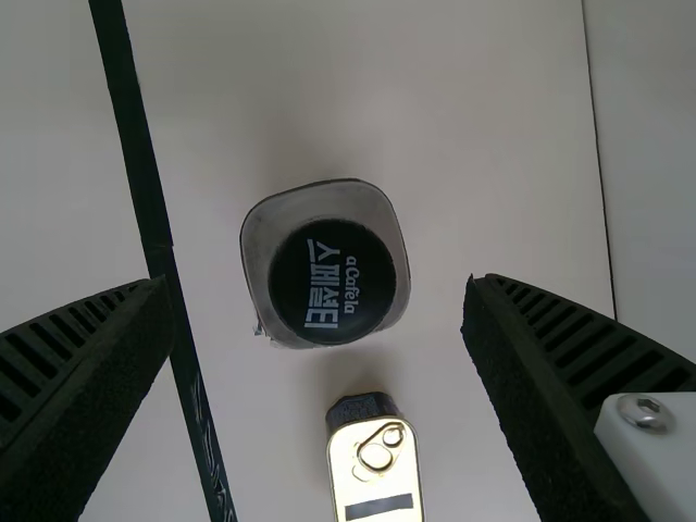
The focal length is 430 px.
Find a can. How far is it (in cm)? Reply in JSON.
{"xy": [373, 446], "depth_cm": 26.0}
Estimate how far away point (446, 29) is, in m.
0.284
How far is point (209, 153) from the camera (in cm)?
27.8
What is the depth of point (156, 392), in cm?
29.1
